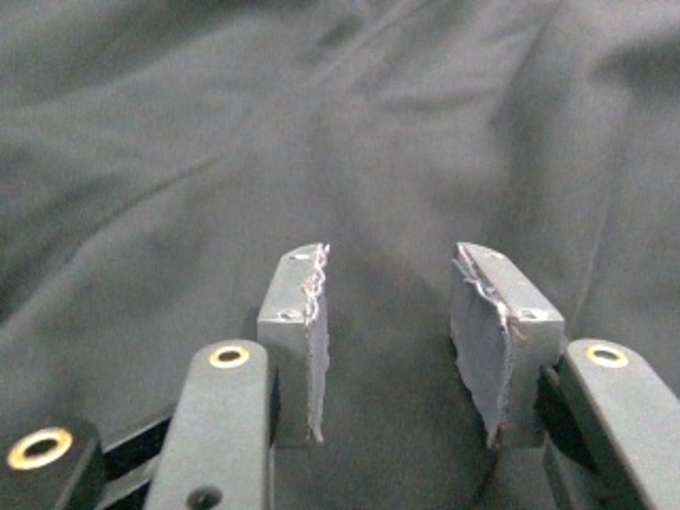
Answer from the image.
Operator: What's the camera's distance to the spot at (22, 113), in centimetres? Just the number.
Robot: 19.6
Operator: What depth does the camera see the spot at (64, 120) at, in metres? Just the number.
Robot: 0.195
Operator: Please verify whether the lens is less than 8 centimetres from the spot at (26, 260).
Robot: No.
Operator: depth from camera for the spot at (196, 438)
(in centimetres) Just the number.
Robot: 5.4
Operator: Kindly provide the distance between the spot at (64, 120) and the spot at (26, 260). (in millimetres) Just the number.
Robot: 66
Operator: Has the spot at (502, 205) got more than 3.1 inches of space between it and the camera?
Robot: Yes.
